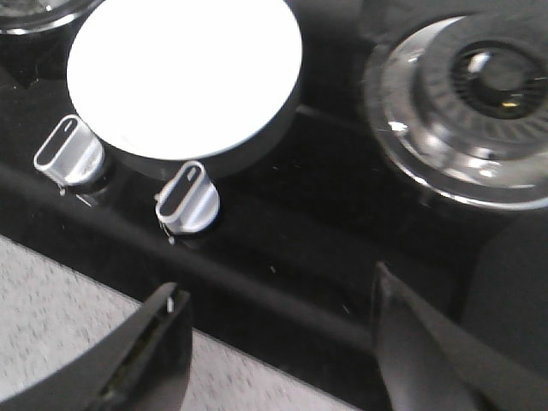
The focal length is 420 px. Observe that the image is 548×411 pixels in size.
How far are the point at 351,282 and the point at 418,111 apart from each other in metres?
0.135

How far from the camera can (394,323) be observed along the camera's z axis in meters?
0.096

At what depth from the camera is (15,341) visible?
283 mm

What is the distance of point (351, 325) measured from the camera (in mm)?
273

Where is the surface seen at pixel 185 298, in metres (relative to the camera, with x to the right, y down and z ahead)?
(-0.021, 0.025, 0.101)

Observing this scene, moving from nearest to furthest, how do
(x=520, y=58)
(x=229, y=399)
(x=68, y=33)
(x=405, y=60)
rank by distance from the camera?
(x=229, y=399)
(x=520, y=58)
(x=405, y=60)
(x=68, y=33)

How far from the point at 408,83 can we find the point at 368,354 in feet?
0.664

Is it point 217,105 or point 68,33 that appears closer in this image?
point 217,105

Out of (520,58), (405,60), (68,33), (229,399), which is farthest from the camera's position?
(68,33)

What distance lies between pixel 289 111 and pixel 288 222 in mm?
93

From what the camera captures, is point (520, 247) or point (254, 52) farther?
point (254, 52)

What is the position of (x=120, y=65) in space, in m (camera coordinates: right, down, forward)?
(-0.127, -0.109, 0.357)

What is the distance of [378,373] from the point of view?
26.2 cm

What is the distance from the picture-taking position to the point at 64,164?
0.301 metres

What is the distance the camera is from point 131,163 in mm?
324

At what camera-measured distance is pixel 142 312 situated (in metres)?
0.089

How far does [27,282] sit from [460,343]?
304 mm

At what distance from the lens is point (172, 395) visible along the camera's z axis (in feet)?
0.300

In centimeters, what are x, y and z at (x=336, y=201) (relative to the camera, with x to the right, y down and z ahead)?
(4.8, 0.4, 30.5)

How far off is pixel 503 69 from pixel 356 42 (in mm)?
116

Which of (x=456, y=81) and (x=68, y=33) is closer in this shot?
(x=456, y=81)

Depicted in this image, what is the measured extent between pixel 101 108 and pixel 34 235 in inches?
4.26

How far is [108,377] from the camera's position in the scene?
68mm
